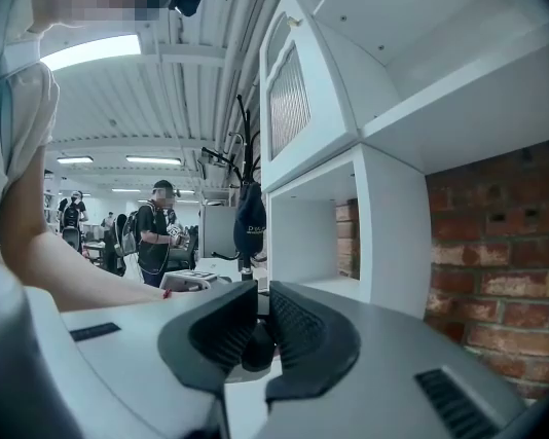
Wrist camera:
In camera coordinates, the surface at (x=173, y=175) has a depth of 3.13 meters.
Straight-line distance, the surface at (x=139, y=135) to the surface at (x=170, y=107): 1.15 meters.
In this image, the depth of the surface at (x=150, y=181) is roughly 3.20 meters.
Of the pair the surface at (x=179, y=159) and the surface at (x=392, y=251), the one farther out is the surface at (x=179, y=159).
From the lens, the surface at (x=139, y=135) is about 2.09 meters away.
The surface at (x=170, y=107) is at a depth of 1.64 meters.
The surface at (x=186, y=94) lies at roughly 1.49 meters from the camera.
